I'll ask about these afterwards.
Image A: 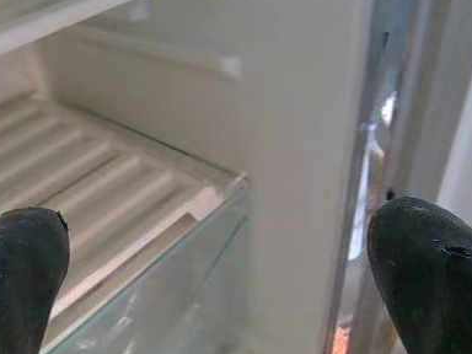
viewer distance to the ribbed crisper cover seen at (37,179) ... 14 in.
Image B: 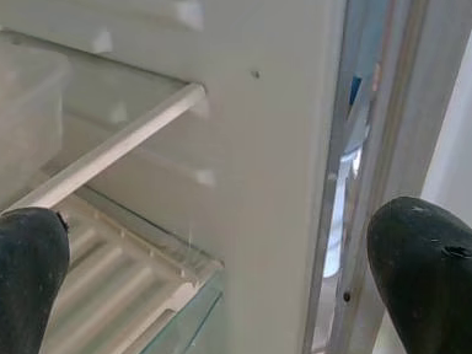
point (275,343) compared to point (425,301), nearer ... Point (425,301).
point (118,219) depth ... 19 in.
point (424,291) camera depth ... 3 in.
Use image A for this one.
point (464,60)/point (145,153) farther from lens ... Point (145,153).
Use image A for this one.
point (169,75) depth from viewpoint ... 16 in.
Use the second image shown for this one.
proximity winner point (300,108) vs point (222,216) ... Point (300,108).
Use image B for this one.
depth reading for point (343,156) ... 12 in.
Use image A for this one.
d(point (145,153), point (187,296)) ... 5 in.
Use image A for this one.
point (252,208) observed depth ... 17 in.
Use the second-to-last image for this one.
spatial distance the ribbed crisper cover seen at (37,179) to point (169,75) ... 5 in.
